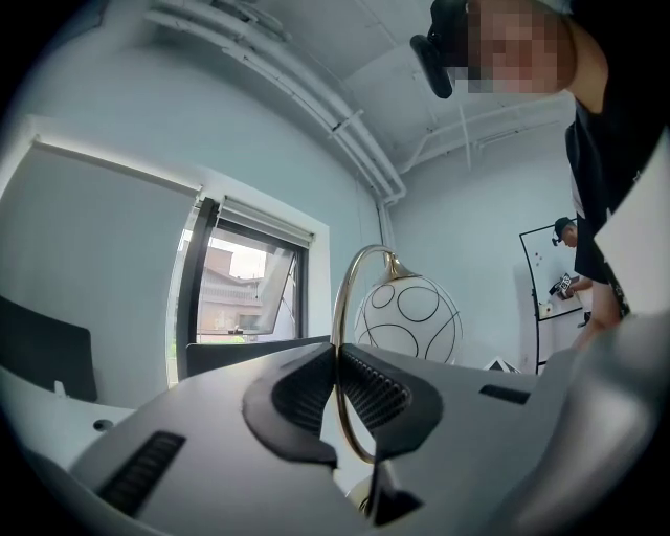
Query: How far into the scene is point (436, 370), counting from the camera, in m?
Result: 0.061
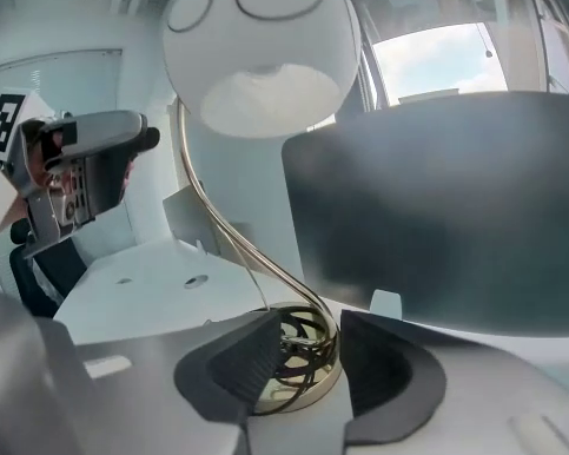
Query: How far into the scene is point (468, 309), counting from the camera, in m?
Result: 0.115
